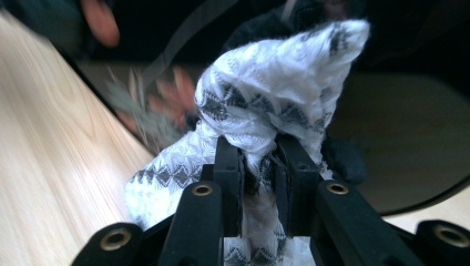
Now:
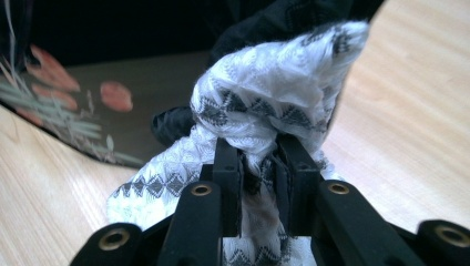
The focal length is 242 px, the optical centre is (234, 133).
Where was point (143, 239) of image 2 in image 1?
on the gripper
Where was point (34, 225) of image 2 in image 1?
hidden
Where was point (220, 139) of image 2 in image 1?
moved
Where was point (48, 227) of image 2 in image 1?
hidden
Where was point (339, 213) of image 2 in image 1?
on the gripper
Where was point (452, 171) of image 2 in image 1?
out of view
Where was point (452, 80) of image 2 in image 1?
out of view
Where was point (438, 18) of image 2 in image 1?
out of view
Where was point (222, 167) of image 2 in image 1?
on the gripper
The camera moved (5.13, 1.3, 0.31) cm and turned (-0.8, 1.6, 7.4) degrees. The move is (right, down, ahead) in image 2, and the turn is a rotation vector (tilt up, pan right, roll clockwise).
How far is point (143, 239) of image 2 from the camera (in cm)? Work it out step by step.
Match in image 1: it moves with the camera, so can't triangulate
Depth: about 5.7 cm
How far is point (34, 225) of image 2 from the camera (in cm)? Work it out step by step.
Match in image 1: hidden, so can't triangulate
Depth: about 16.1 cm
